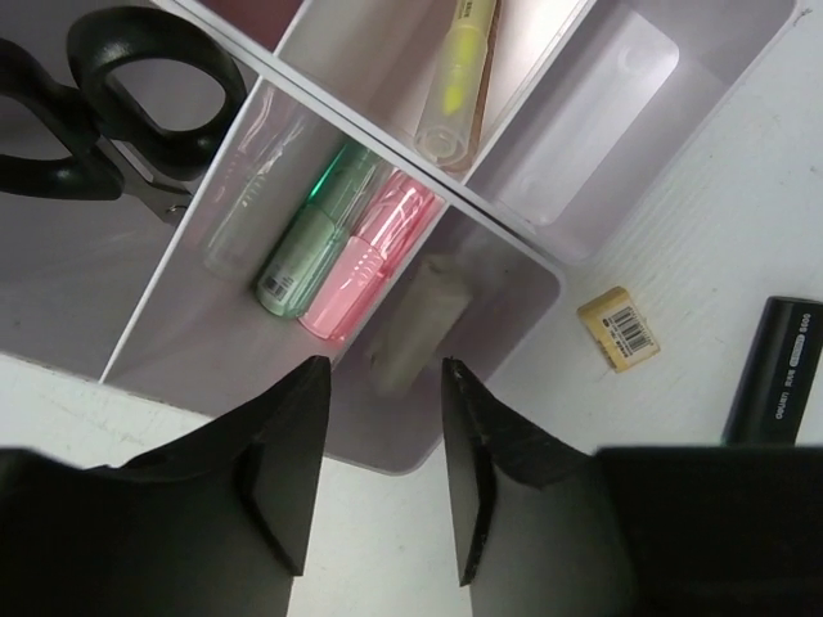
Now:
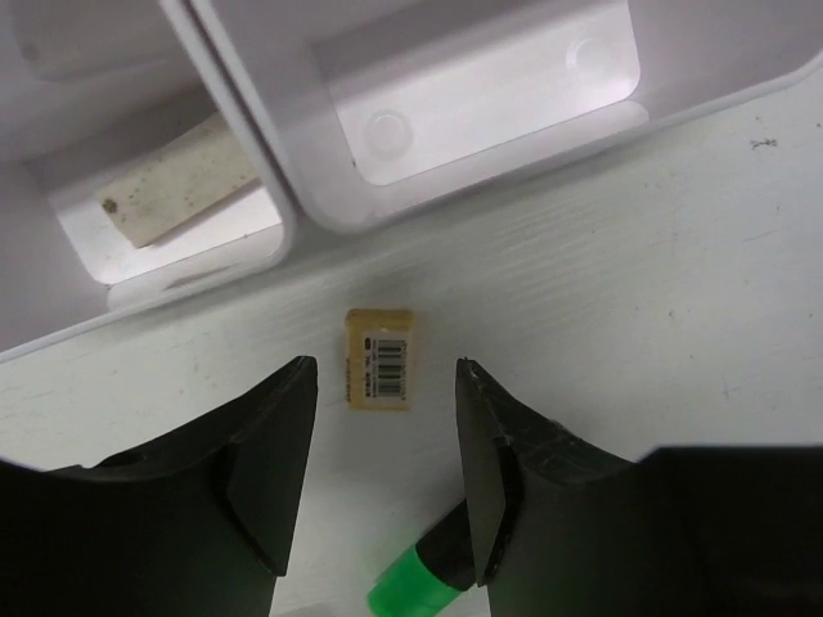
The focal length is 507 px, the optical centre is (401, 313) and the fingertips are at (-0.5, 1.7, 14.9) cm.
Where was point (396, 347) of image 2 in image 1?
[626, 313]
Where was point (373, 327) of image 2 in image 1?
[602, 310]
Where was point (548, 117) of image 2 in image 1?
[631, 112]
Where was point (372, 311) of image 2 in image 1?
[593, 301]
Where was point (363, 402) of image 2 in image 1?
[625, 363]
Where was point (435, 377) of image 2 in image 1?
[662, 319]
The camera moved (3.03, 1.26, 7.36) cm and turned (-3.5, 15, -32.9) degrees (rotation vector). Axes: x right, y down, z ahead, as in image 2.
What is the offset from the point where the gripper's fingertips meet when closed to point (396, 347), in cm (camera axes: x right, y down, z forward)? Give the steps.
Same point in image 1: (626, 313)
Lens distortion: small
Without the rotation = (626, 313) rotated by (3.5, -15, 32.9) degrees = (462, 362)
Parallax in x = 462 - 396 = 66 px
Pixels from centre = 462 - 401 = 61 px
Depth = (focal length * move right - pixels from centre * move ahead) / parallax = (507 * 3.03 - 61 * 7.36) / 66 = (1536.21 - 448.96) / 66 = 1087.25 / 66 = 16.5 cm
Right of the camera = (x - centre x) * depth / focal length = (396 - 401) * 16.5 / 507 = -0.2 cm
Down from the camera = (y - centre y) * depth / focal length = (347 - 313) * 16.5 / 507 = 1.1 cm
From the fingertips = (right, down, depth) - fingertips = (-0.2, 1.1, 16.5) - (-0.5, 1.7, 14.9) = (0.3, -0.6, 1.6) cm
Would the fingertips close on that exact spot? maybe
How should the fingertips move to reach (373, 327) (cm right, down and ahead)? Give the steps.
Same point in image 1: (602, 310)
Lens distortion: small
Without the rotation = (602, 310) rotated by (3.5, -15, 32.9) degrees = (446, 349)
Parallax in x = 446 - 373 = 73 px
Pixels from centre = 446 - 401 = 45 px
Depth = (focal length * move right - pixels from centre * move ahead) / parallax = (507 * 3.03 - 45 * 7.36) / 73 = (1536.21 - 331.2) / 73 = 1205.01 / 73 = 16.5 cm
Right of the camera = (x - centre x) * depth / focal length = (373 - 401) * 16.5 / 507 = -0.9 cm
Down from the camera = (y - centre y) * depth / focal length = (327 - 313) * 16.5 / 507 = 0.5 cm
From the fingertips = (right, down, depth) - fingertips = (-0.9, 0.5, 16.5) - (-0.5, 1.7, 14.9) = (-0.4, -1.2, 1.6) cm
Would the fingertips close on that exact spot? no
